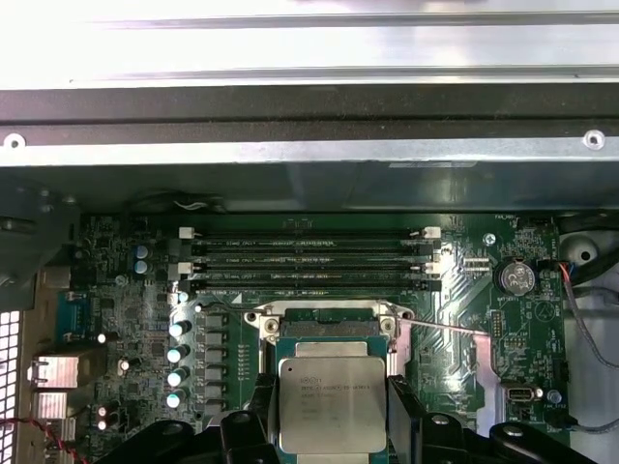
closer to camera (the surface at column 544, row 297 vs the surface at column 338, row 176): surface at column 338, row 176
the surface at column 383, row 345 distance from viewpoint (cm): 15.1
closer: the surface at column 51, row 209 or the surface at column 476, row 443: surface at column 476, row 443
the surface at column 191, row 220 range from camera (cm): 23.9
